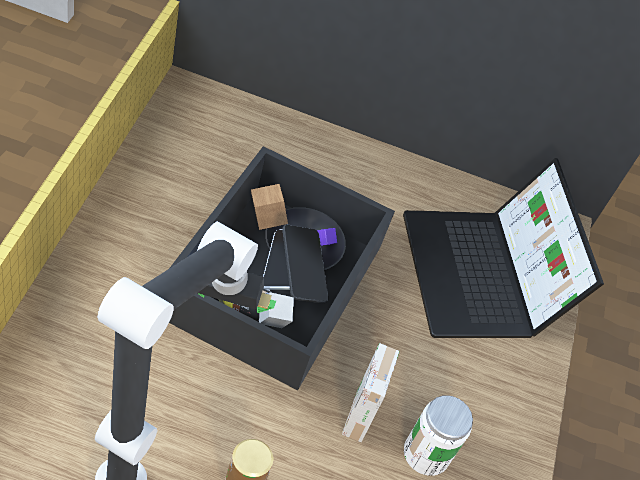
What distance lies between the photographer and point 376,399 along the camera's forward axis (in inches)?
65.18

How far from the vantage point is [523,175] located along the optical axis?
221.3 cm

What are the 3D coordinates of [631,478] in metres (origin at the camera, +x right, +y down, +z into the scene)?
(0.846, 0.648, 2.680)

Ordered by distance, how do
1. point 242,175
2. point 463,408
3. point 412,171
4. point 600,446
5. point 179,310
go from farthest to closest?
point 600,446 > point 412,171 > point 242,175 > point 179,310 > point 463,408

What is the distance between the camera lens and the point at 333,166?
2.18 m

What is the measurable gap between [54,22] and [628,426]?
2.24 meters

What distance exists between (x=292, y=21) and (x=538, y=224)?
0.67 meters

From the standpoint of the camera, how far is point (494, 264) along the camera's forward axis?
6.828ft

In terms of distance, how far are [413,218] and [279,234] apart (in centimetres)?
33.5

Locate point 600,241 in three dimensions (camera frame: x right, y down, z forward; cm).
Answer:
(91.4, 0.5, 321.5)

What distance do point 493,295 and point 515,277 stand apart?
0.250 ft

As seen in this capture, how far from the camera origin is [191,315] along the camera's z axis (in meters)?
1.79

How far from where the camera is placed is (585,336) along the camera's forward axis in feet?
9.70

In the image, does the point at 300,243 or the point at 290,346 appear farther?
the point at 300,243

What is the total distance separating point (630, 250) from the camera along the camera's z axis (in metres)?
3.22

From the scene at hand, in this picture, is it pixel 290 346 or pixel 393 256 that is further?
pixel 393 256

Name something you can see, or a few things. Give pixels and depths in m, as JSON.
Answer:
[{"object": "laptop", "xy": [503, 262], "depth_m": 2.090}, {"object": "box", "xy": [370, 392], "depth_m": 1.646}]

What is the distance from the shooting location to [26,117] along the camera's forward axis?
3.04 meters
